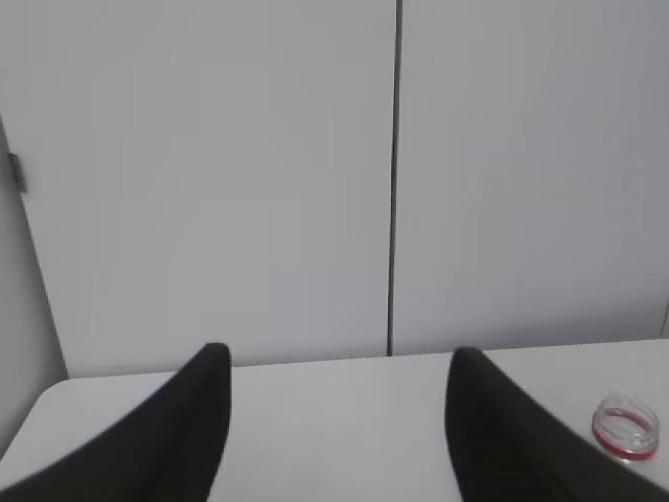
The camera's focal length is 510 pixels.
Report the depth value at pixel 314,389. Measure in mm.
608 millimeters

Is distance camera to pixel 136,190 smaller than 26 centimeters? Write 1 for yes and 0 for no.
0

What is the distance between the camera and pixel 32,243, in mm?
603 millimeters

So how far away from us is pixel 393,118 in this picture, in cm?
55.7 centimeters

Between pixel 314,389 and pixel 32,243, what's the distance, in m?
0.369 meters

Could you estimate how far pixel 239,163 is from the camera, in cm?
55.9 centimeters

